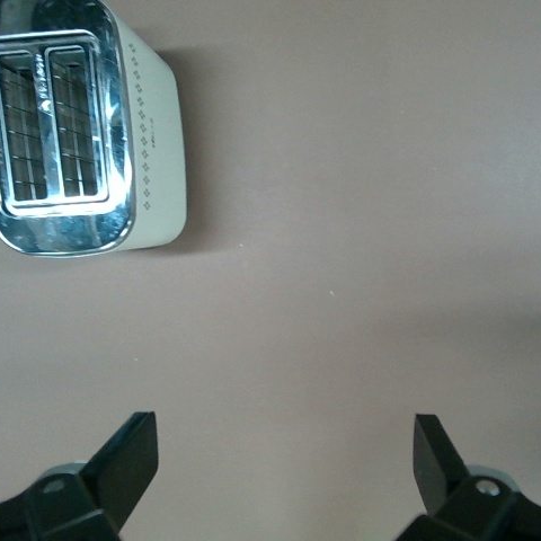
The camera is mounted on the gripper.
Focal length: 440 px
To aim the arm at the toaster, jog it 23.6 centimetres to the left and 21.7 centimetres up.
Only counting the approach direction, the toaster is forward of the fingertip plane by 30.3 centimetres.
